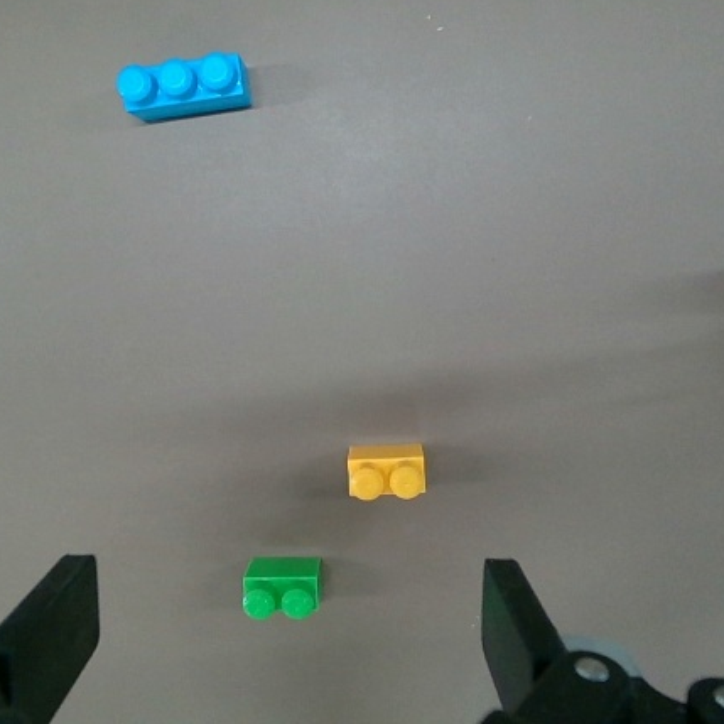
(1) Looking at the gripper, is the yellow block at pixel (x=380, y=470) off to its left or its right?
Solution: right
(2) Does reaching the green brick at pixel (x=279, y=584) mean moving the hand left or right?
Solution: left
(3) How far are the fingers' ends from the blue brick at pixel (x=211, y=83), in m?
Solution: 0.413 metres
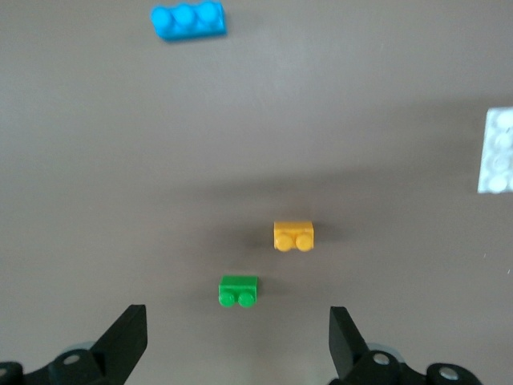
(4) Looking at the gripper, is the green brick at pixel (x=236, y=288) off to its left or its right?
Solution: left
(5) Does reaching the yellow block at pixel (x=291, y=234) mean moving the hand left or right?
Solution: right
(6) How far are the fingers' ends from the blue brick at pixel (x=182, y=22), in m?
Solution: 0.388 metres
